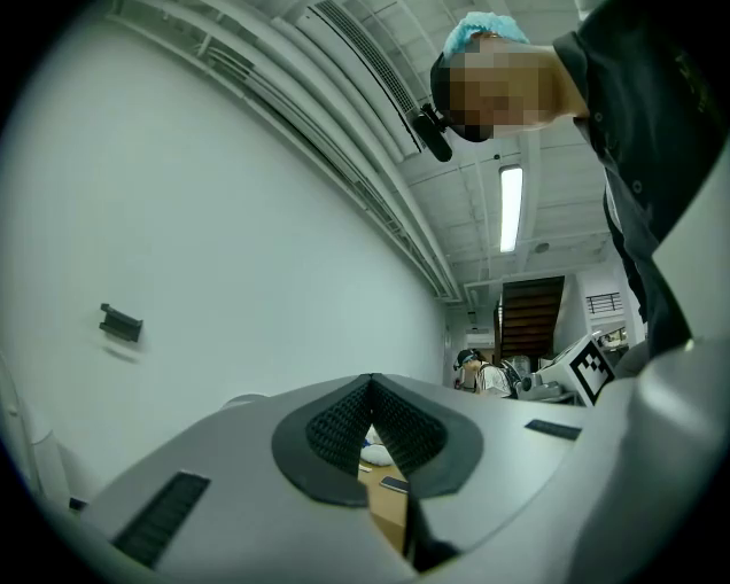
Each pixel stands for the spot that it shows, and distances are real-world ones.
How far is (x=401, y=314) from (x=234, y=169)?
2099 mm

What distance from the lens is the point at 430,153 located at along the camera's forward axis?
1.30m

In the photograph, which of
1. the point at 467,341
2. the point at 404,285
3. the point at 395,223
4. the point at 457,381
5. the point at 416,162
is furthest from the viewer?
the point at 457,381

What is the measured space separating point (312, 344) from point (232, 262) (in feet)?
2.24

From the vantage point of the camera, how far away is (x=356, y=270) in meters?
1.53

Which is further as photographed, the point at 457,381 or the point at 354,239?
the point at 457,381

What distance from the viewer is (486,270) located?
2822mm

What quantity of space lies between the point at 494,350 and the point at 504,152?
4.59 meters

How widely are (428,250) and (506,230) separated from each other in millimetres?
1007

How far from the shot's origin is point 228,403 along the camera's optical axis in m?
0.47

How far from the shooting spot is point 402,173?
1582 mm

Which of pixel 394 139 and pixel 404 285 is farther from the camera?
pixel 404 285

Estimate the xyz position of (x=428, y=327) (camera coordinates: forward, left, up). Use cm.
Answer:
(297.0, -114.0, -64.2)

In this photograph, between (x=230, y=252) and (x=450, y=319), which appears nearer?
(x=230, y=252)

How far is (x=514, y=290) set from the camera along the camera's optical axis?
9.260 feet

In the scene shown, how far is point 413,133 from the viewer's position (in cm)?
96.2

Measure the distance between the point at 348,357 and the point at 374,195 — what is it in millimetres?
1493

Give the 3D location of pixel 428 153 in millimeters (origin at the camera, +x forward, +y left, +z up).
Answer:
(1304, -593, 1300)

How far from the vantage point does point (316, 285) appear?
3.804ft

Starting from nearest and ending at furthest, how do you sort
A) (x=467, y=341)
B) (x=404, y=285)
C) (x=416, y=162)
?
(x=416, y=162), (x=404, y=285), (x=467, y=341)

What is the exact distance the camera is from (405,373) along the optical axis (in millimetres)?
2083

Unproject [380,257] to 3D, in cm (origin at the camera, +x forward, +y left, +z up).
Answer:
(188.7, -17.1, 38.2)

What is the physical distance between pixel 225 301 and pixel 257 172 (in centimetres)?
79.6
